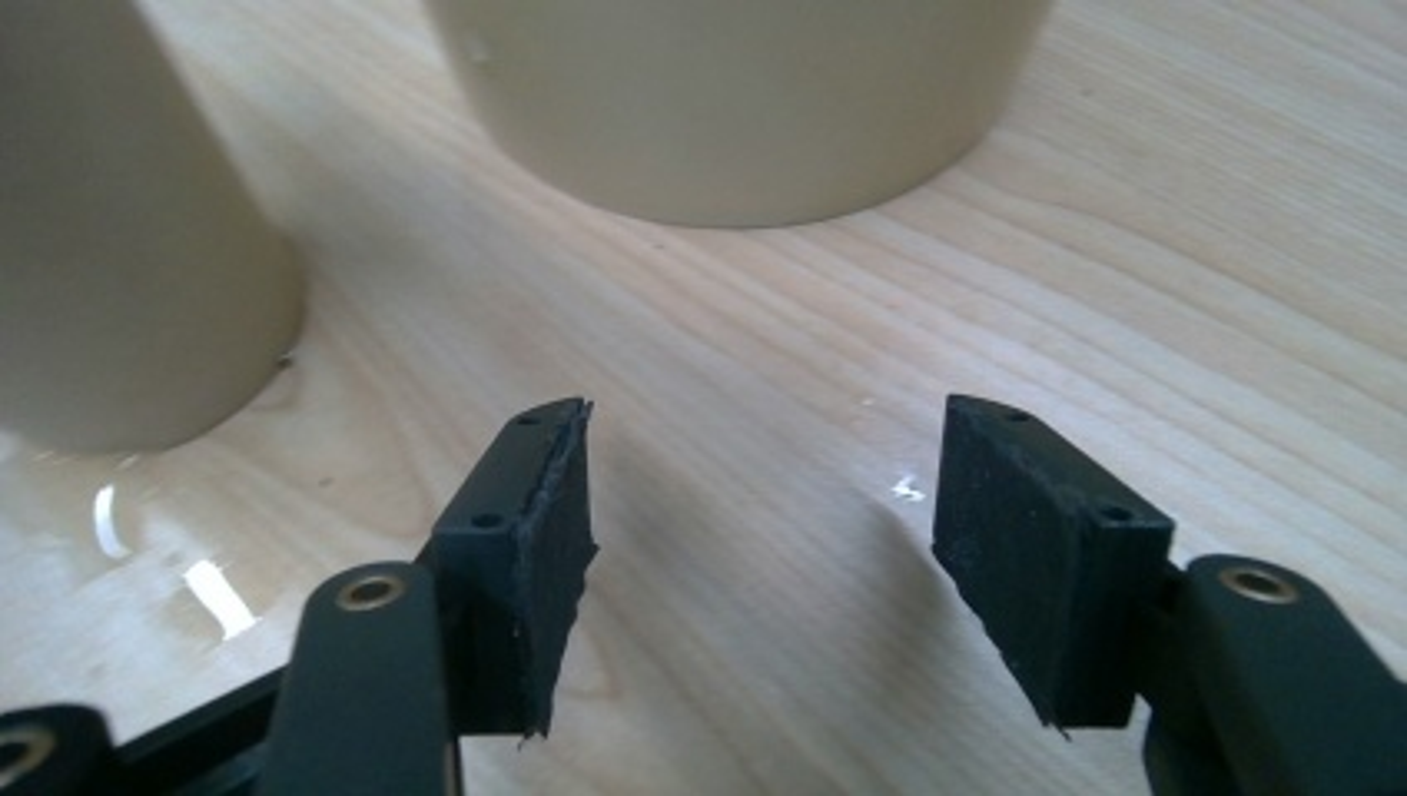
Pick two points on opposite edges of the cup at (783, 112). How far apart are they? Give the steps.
Real size ~ 10.5 cm
Opposite edges: (479, 112), (997, 112)
Size in pixels = 997 - 479 = 518 px
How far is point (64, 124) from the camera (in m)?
0.084
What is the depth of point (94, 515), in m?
0.118
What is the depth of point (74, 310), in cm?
9.6
